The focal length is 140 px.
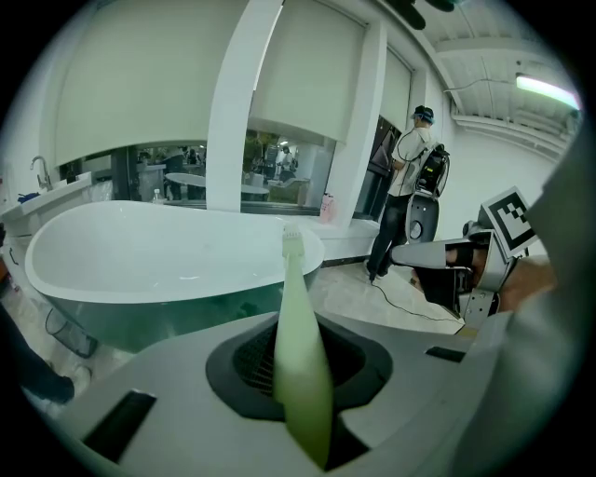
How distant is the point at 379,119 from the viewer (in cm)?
110.8

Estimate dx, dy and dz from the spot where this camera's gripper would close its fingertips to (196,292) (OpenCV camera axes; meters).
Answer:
(-0.235, 0.062, 0.155)

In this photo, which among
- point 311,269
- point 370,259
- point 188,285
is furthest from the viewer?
point 370,259

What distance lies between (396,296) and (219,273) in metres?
1.477

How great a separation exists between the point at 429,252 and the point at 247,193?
122.9 cm

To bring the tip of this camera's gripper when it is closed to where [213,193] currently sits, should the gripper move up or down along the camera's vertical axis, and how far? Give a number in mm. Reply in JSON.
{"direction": "up", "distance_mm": 322}

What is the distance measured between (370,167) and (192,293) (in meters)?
1.719

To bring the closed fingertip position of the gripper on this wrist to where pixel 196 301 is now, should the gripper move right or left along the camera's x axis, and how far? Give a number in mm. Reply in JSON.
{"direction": "left", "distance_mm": 234}

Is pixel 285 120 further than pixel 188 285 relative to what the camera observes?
Yes

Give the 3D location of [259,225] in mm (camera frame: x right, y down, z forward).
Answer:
(-235, -88, 823)

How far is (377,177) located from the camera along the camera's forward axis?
156.9 centimetres

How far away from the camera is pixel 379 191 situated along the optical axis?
5.296 ft

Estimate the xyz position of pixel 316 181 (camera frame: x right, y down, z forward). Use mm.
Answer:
(170, -578, 1301)

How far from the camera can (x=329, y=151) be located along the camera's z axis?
3.890 feet

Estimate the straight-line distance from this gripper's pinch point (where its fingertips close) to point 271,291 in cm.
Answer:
29.5

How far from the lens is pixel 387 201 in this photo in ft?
3.589

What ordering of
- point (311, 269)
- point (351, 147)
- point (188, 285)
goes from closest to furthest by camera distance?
1. point (311, 269)
2. point (188, 285)
3. point (351, 147)

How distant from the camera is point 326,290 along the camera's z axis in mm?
1083

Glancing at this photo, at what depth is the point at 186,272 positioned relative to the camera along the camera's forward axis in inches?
26.47

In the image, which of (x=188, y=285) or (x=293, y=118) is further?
(x=293, y=118)

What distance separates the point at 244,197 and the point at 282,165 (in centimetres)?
43.0

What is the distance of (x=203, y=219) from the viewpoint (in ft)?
2.263

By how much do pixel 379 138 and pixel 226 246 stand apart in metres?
1.859

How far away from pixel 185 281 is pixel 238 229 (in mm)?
433

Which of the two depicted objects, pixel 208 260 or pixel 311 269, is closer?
pixel 311 269

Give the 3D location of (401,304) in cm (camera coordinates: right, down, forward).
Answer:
(93.2, 57.5, 104.5)

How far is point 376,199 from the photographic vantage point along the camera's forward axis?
1671 millimetres
